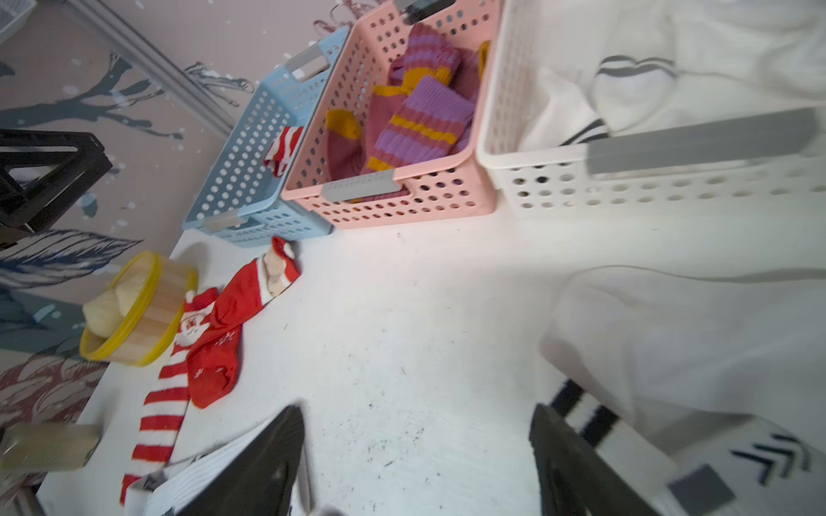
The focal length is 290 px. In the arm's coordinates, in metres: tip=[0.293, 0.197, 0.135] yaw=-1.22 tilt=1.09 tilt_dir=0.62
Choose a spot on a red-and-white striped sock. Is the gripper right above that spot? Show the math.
Red-and-white striped sock: at (164, 403)
Going straight down, the gripper lands at: (502, 436)
Offset right in the picture ≈ -0.418 m
Offset up in the picture ≈ 0.035 m
Picture right, in the arm's axes = (cos(yaw), sin(yaw)) = (cos(-1.22), sin(-1.22)) = (0.344, -0.939)
Picture up, in the arm's axes = (-sin(yaw), cos(yaw)) = (0.939, 0.344)
Move = offset right × picture right + offset up × picture up = -0.418 × (0.344, -0.939) + 0.035 × (0.939, 0.344) = (-0.111, 0.405) m
Goal = tip + move = (0.293, 0.197) + (-0.111, 0.405) = (0.182, 0.602) m
Distance to move = √((-0.111)² + 0.405²) = 0.420 m
Lined up (within 0.02 m)? 0.420 ≥ 0.02, so no
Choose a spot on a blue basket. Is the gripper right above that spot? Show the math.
Blue basket: at (239, 210)
Going straight down, the gripper lands at: (502, 436)
Offset right in the picture ≈ -0.238 m
Offset up in the picture ≈ 0.200 m
Picture right, in the arm's axes = (cos(yaw), sin(yaw)) = (cos(-1.22), sin(-1.22)) = (0.344, -0.939)
Picture up, in the arm's axes = (-sin(yaw), cos(yaw)) = (0.939, 0.344)
Move = offset right × picture right + offset up × picture up = -0.238 × (0.344, -0.939) + 0.200 × (0.939, 0.344) = (0.106, 0.292) m
Goal = tip + move = (0.293, 0.197) + (0.106, 0.292) = (0.399, 0.489) m
Distance to move = √(0.106² + 0.292²) = 0.311 m
Lined up (within 0.02 m)? 0.311 ≥ 0.02, so no
